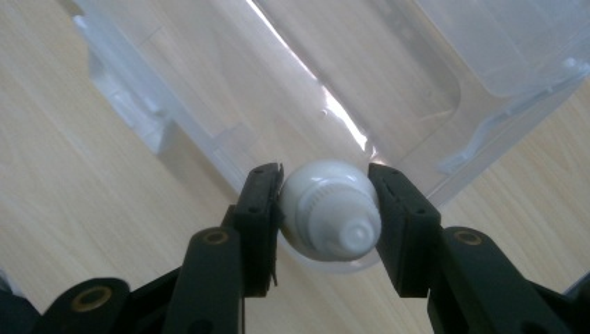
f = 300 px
Could you estimate how far the spot at pixel [455, 34] is from the camera? Report lengths in cm. Answer: The spot at pixel [455, 34] sits about 25.3 centimetres away.
What distance separates the spot at pixel [77, 71] from the ribbed cap at pixel [329, 209]? Report lengths in cm. Answer: Somewhere around 26.7 centimetres.
Who's closer to the camera, the ribbed cap at pixel [329, 209] or the spot at pixel [77, 71]? Answer: The ribbed cap at pixel [329, 209] is the nearer one.
What's the z-distance of the spot at pixel [304, 127] from the camera? Report lengths in cm. Answer: About 25.2 centimetres from the camera.
What's the distance to the spot at pixel [507, 230] from the camera position? Report lengths in cm. Answer: Roughly 26.0 centimetres.
How much distance separates the camera from the spot at pixel [50, 93]? Report lengths in cm. Answer: I'd estimate 24.6 centimetres.
Is the gap between the camera and the spot at pixel [546, 153] smaller than 20 centimetres? Answer: no
